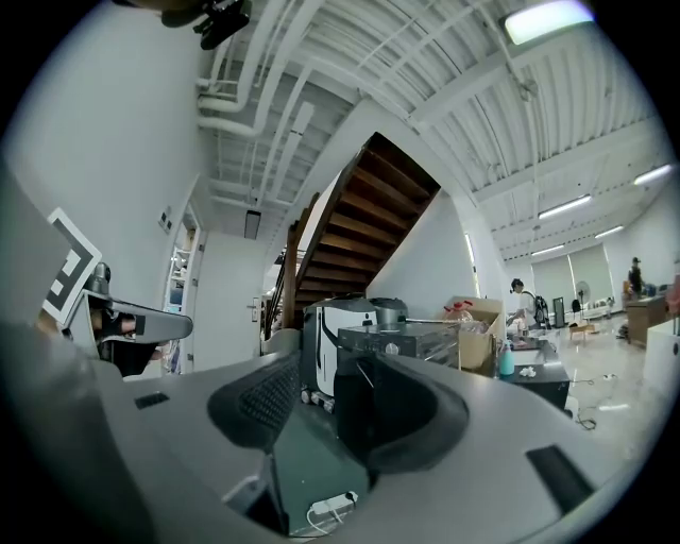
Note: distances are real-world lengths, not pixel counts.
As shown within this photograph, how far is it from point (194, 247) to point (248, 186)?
94.4 cm

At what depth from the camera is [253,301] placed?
204.2 centimetres

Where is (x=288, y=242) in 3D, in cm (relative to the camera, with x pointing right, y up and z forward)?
(-75.4, 50.5, 245.8)

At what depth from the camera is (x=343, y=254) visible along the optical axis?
2.279 metres

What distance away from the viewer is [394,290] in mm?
2311

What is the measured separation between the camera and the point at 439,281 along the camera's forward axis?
1.798 m

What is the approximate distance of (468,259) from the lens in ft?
5.091

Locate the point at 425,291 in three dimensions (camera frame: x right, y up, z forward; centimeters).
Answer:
(116.6, -22.2, 192.6)

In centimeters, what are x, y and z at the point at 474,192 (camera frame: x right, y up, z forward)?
(216.2, 128.1, 188.5)

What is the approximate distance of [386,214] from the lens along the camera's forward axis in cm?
193.0

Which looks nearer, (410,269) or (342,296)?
(342,296)

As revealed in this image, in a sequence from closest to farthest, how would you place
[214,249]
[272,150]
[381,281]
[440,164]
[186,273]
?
1. [272,150]
2. [440,164]
3. [186,273]
4. [214,249]
5. [381,281]

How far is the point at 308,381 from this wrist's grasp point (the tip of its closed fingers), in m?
1.632

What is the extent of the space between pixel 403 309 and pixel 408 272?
1.910 ft

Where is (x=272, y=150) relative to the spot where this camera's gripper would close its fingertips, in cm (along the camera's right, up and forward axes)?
(-53.7, 112.0, 101.3)

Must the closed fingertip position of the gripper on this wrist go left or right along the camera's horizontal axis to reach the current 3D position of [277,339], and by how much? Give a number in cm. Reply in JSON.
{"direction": "left", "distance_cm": 58.7}

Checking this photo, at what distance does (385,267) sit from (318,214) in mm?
1317

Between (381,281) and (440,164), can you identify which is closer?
(440,164)

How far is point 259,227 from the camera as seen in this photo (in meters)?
2.903

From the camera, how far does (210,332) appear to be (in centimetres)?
168.8

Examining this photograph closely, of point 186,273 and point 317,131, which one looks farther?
point 186,273

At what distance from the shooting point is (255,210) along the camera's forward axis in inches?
78.83

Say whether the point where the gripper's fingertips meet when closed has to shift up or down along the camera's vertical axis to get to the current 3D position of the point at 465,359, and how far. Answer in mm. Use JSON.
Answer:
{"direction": "down", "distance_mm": 474}

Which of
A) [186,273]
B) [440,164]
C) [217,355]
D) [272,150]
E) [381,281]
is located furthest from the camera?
[381,281]

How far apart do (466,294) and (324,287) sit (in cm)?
195.2

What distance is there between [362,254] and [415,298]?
3.224 ft

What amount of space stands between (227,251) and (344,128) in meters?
2.023
